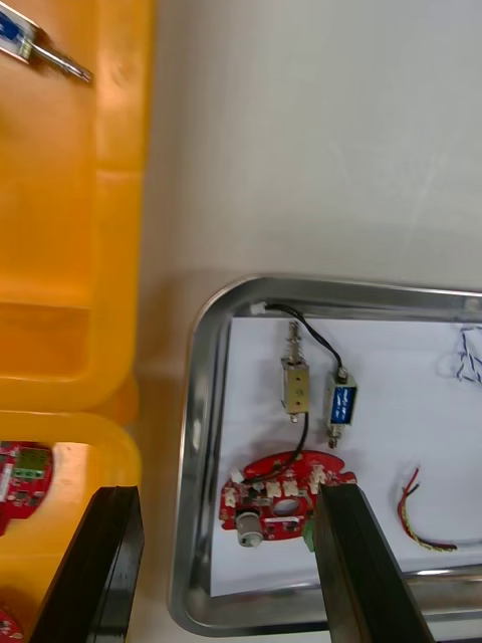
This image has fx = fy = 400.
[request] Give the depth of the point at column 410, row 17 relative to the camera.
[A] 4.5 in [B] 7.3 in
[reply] B
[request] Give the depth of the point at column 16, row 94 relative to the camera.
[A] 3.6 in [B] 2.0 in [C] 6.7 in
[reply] C
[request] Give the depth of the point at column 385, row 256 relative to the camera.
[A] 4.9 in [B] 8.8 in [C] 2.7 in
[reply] B
